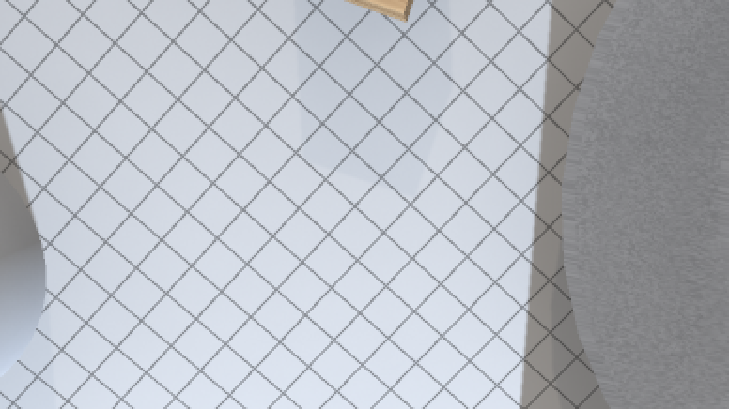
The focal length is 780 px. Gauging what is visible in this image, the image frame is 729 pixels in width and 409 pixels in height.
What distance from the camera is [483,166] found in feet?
0.701

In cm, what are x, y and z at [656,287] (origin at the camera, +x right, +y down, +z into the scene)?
(7.8, 2.3, 20.3)

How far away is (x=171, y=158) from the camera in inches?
8.66

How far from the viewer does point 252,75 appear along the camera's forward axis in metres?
0.215

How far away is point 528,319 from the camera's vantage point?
0.722ft

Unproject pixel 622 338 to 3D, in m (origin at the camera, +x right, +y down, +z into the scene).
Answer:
(0.067, 0.035, 0.198)

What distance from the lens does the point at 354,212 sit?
8.61 inches

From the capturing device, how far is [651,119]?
0.636ft

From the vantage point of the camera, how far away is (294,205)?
22.0cm

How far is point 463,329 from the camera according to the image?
0.728 ft

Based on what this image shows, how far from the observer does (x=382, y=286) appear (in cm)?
22.2

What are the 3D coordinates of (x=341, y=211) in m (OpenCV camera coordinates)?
(-0.006, 0.002, 0.219)
